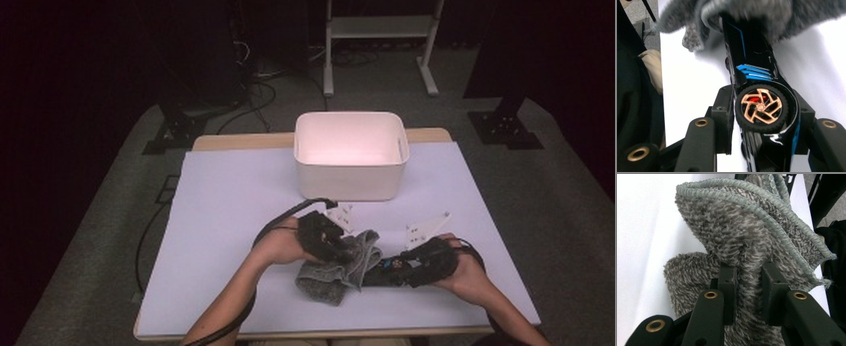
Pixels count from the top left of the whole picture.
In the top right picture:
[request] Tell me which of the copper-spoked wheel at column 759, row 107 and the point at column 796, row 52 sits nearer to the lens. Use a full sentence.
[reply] Measured from the camera, the closer of the copper-spoked wheel at column 759, row 107 and the point at column 796, row 52 is the copper-spoked wheel at column 759, row 107.
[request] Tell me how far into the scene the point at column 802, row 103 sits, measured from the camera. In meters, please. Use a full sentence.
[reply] Looking through the camera, the point at column 802, row 103 is about 0.077 meters away.
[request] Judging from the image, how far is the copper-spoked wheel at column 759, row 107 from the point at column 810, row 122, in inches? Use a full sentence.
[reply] A string stretched from the copper-spoked wheel at column 759, row 107 to the point at column 810, row 122 would measure 1.0 inches.
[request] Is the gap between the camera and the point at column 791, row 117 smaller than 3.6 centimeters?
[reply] no
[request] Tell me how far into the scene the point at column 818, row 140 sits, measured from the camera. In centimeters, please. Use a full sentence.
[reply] In this image, the depth of the point at column 818, row 140 is roughly 6.1 centimeters.
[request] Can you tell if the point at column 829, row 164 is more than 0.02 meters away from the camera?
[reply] yes
